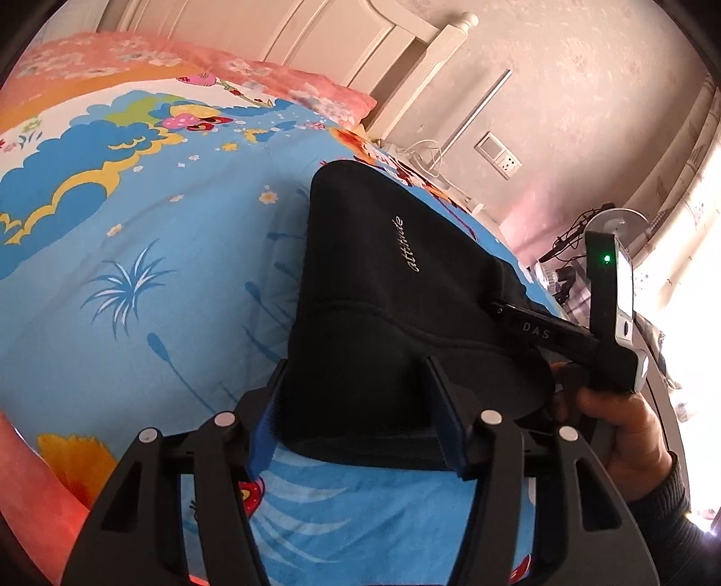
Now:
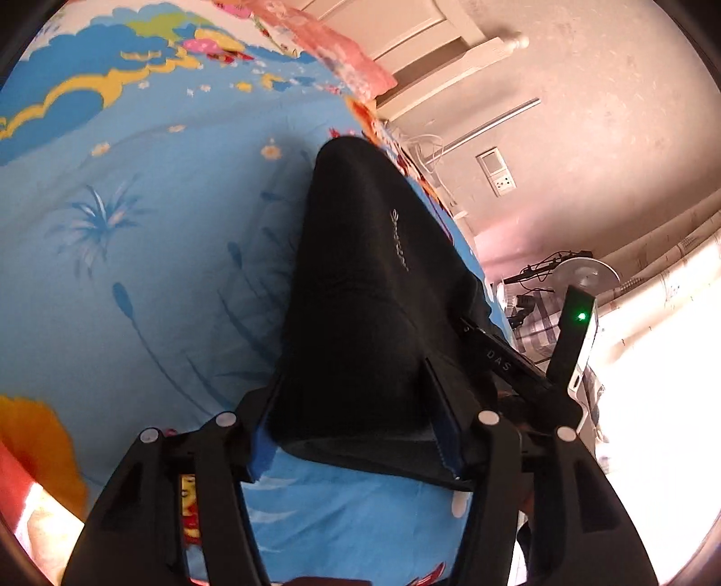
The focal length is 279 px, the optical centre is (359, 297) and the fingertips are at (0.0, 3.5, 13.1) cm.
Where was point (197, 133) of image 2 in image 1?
[196, 198]
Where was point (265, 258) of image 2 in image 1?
[282, 290]
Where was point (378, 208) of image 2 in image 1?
[375, 222]
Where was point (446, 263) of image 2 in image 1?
[466, 256]
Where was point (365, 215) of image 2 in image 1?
[355, 232]
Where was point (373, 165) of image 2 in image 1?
[365, 183]
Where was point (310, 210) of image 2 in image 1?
[308, 239]
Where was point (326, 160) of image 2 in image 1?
[316, 190]
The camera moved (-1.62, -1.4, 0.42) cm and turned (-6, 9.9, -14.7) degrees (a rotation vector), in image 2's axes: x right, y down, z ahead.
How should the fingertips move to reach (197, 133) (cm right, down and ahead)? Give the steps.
Match in image 1: (196, 198)
Lens distortion: too large to triangulate
Depth ≈ 13.4 cm
Right of the camera ≈ -10.4 cm
Down from the camera ≈ -10.5 cm
From the fingertips = (right, down, depth) - fingertips = (-10.4, -10.5, 13.4) - (0.0, 3.5, 13.1) = (-10.4, -14.0, 0.3) cm
Between the fingers? no
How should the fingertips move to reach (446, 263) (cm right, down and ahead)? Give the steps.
Match in image 1: (466, 256)
Lens distortion: too large to triangulate
Depth ≈ 24.9 cm
Right of the camera ≈ 8.1 cm
Down from the camera ≈ -3.1 cm
From the fingertips = (right, down, depth) - fingertips = (8.1, -3.1, 24.9) - (0.0, 3.5, 13.1) = (8.1, -6.6, 11.8) cm
Between the fingers? no
